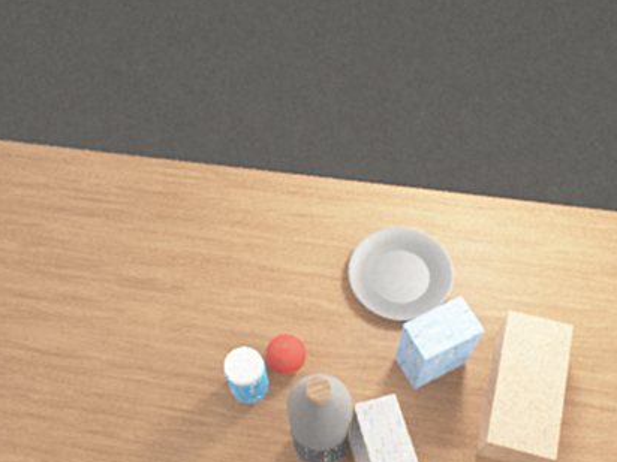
Estimate the camera's range to the jar @ [246, 376]. Measure in cm. Number only.
108.3
How far does the camera sit from the surface at [232, 150], in cm? Number only.
244.3
Which is further into the scene, the surface at [406, 374] or the surface at [382, 407]?
surface at [406, 374]
Next, the distance between the plate @ [400, 272] and the jar @ [246, 376]. Measure in cm. Number only.
36.2
Say the depth of the plate @ [400, 272]. Measure in cm. Number only.
128.5
